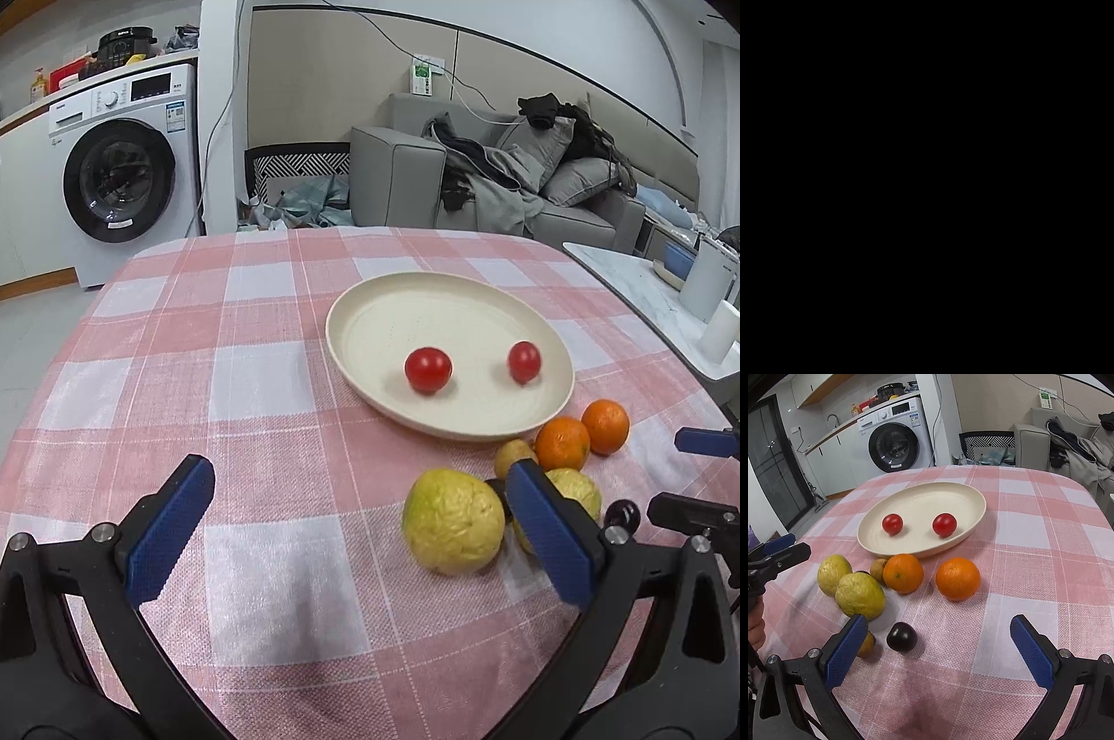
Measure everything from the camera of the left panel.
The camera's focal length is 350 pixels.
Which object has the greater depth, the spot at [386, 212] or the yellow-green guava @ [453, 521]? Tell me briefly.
The spot at [386, 212] is the farther one.
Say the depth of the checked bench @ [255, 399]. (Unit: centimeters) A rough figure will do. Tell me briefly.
The camera is 23 centimeters from the checked bench @ [255, 399].
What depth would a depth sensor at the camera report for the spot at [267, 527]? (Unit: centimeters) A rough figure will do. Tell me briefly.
Roughly 16 centimeters from the viewpoint.
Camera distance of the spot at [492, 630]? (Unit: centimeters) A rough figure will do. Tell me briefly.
The depth is 13 centimeters.
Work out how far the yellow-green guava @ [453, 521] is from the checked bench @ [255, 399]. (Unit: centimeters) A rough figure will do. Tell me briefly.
15 centimeters or so.
